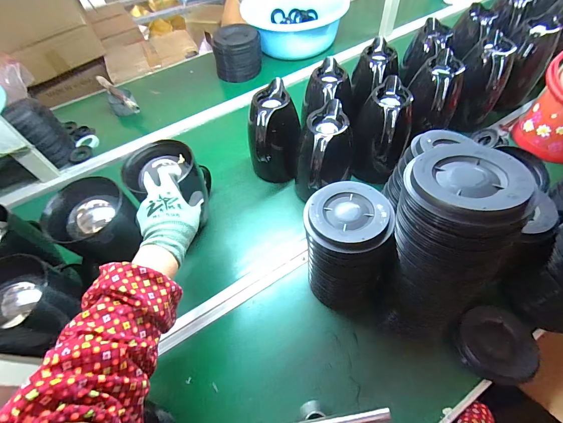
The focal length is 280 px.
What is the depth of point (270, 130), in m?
0.582
